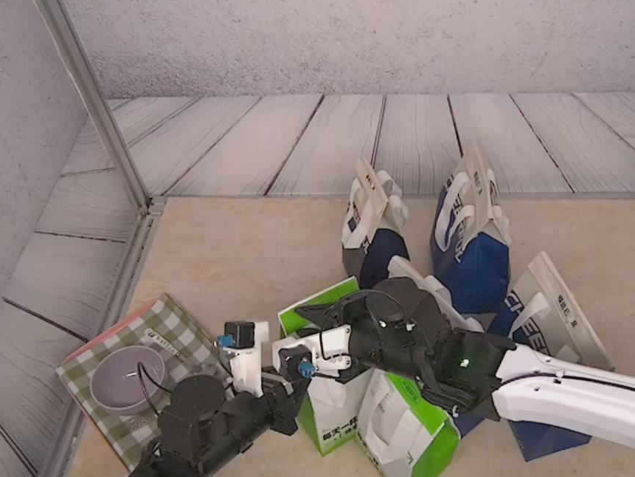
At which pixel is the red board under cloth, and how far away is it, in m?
(159, 299), 1.053 m
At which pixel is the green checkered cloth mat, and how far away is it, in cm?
(158, 325), 102.3 cm
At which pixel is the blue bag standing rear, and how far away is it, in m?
(471, 259), 0.947 m
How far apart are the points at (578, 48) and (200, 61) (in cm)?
68.9
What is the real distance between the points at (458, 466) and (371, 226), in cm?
39.6
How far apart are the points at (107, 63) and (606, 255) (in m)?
1.042
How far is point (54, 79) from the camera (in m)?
0.960
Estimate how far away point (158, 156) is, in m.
1.191
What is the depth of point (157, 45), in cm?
100.1
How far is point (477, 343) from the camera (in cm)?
58.6
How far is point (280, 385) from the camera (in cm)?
67.1
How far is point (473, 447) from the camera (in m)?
0.882
